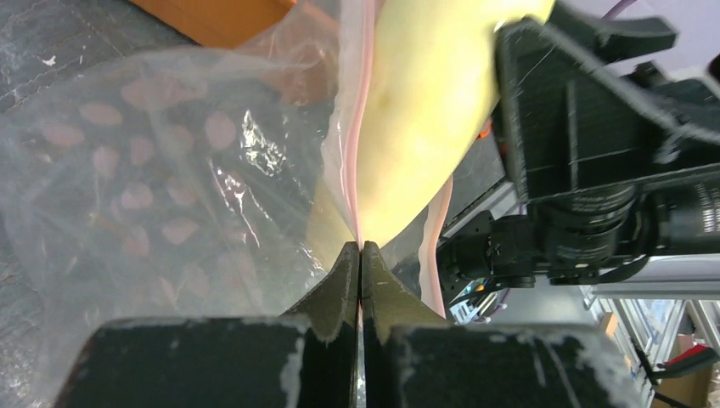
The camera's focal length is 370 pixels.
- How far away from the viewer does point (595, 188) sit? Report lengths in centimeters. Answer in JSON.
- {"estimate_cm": 15.9}
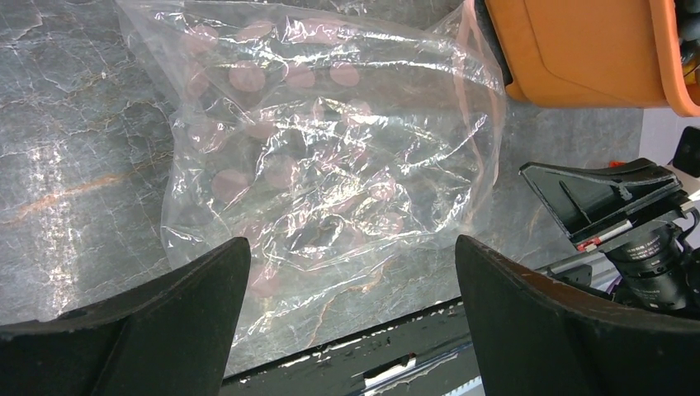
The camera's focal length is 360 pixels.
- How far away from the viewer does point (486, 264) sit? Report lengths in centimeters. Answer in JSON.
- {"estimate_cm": 11.3}
